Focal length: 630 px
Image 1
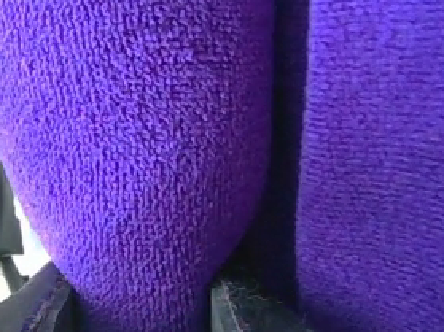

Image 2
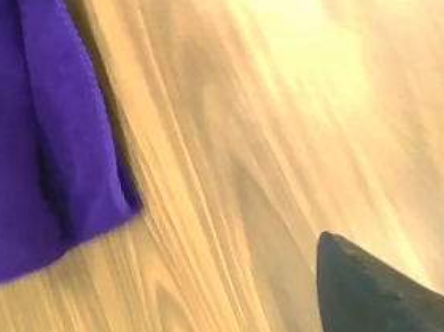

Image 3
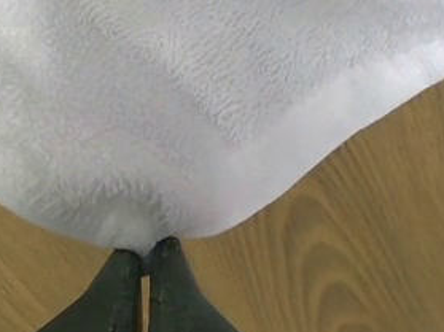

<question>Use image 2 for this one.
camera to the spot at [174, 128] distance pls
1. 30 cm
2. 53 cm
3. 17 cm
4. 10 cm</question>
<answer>1. 30 cm</answer>
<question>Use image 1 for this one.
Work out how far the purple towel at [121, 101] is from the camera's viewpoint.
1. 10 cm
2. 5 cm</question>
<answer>1. 10 cm</answer>
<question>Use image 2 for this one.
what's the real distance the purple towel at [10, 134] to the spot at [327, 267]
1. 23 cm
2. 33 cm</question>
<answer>1. 23 cm</answer>
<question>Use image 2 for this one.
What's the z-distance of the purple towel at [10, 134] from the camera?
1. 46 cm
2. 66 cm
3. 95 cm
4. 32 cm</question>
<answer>4. 32 cm</answer>
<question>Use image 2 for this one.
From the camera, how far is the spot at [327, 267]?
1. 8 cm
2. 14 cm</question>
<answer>2. 14 cm</answer>
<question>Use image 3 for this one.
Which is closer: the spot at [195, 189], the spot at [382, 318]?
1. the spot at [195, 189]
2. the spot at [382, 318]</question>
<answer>1. the spot at [195, 189]</answer>
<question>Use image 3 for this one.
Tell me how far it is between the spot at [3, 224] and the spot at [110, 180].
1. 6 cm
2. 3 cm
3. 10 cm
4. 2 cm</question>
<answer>1. 6 cm</answer>
